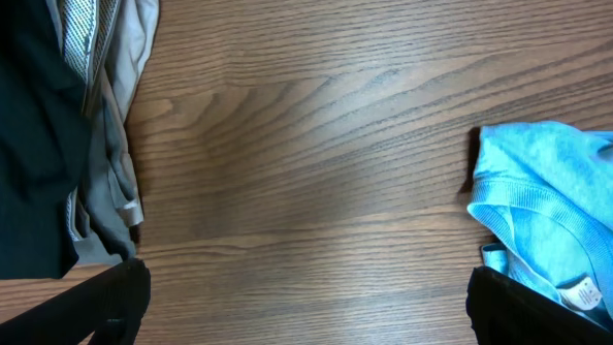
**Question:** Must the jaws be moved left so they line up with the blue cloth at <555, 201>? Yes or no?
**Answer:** No.

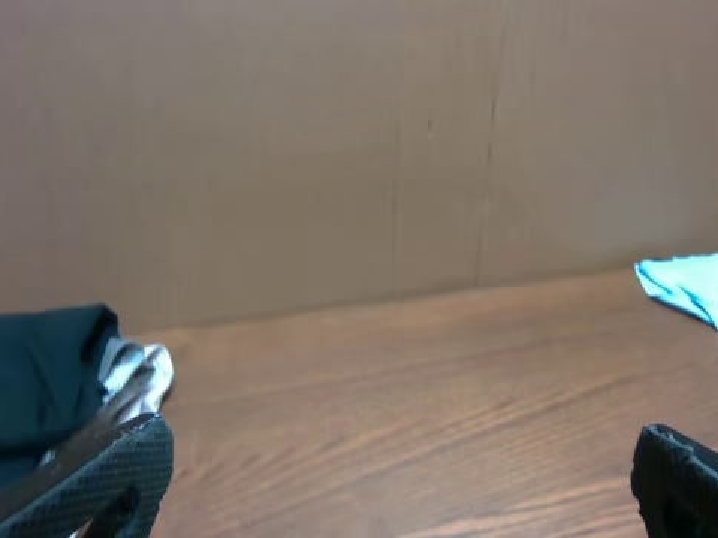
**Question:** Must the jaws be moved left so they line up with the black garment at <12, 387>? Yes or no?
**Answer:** Yes.

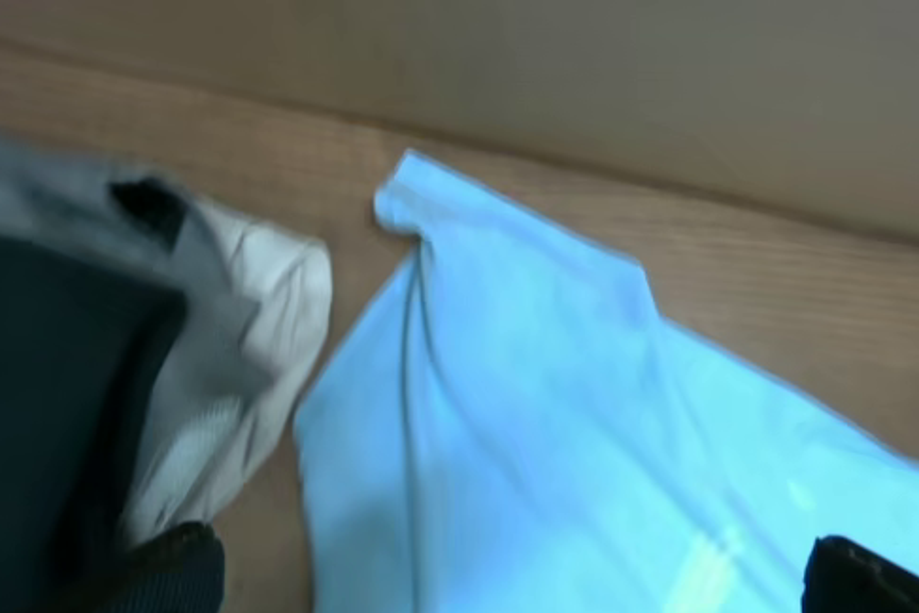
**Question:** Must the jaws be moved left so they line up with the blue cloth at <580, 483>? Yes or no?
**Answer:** No.

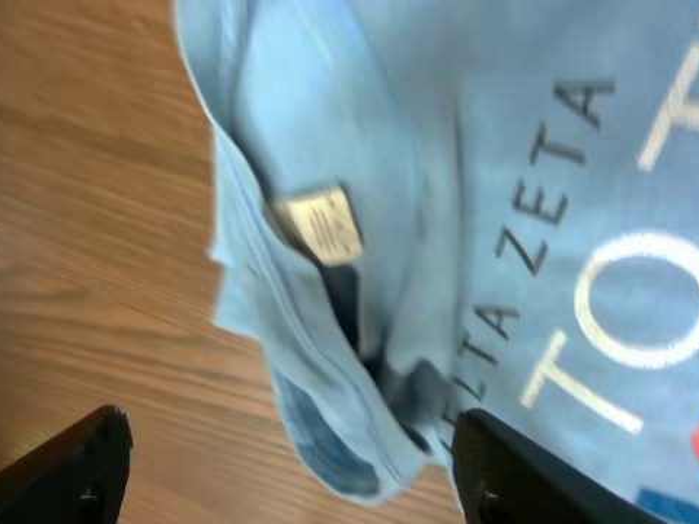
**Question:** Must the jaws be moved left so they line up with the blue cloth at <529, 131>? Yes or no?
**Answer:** No.

